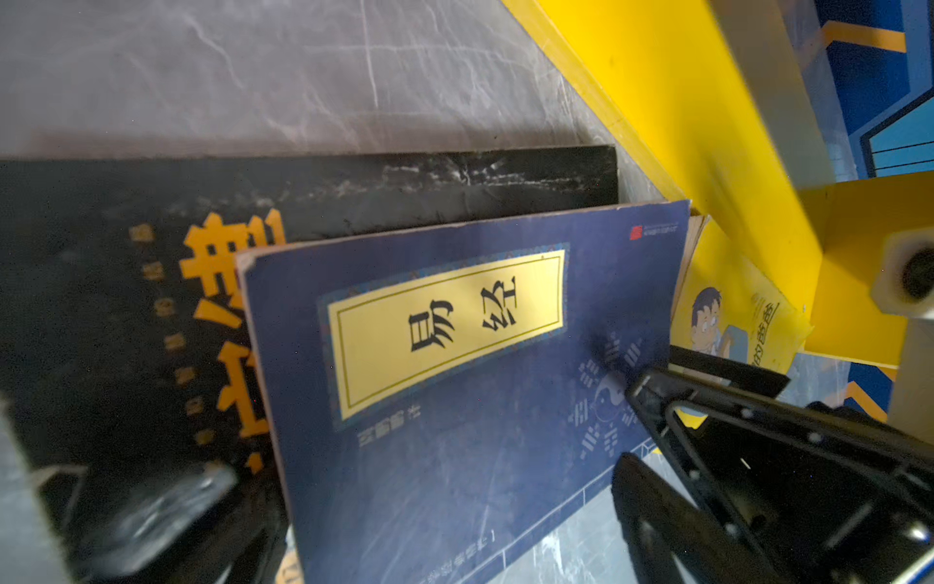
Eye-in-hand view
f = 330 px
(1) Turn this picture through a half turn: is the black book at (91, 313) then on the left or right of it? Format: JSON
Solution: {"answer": "right"}
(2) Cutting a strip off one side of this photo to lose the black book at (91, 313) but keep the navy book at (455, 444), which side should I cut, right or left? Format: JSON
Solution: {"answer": "left"}
